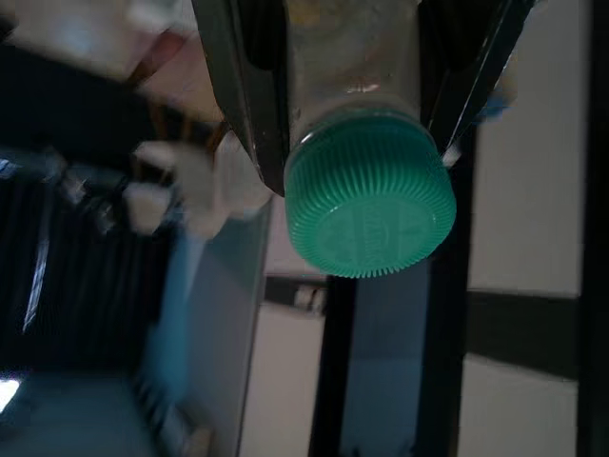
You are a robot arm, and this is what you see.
- Camera-to-green cap seen at <370, 194> range?
- It's roughly 2.4 inches from the lens.
- What distance separates the spot at <301, 36> from the camera?
- Somewhere near 2.6 inches.
- Depth to the spot at <390, 232>, please.
- Estimated at 2.8 inches.
- Let me know whether the spot at <444, 128> is farther from the camera than 5 inches. Write 1 for yes and 0 for no.
- 0
- How far back from the lens is the spot at <377, 240>?
- 2.8 inches, roughly.
